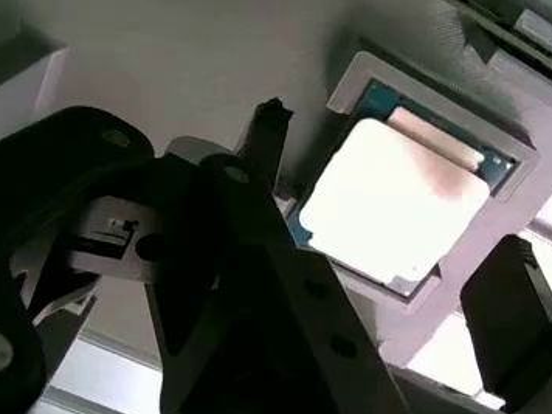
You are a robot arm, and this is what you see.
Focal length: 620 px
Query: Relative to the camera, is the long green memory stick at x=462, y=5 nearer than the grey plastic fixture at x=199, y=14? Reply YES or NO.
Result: YES
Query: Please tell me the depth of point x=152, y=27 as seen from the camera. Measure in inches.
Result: Estimated at 7 inches.
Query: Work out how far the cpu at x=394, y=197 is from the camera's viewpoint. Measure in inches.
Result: It's 7 inches away.
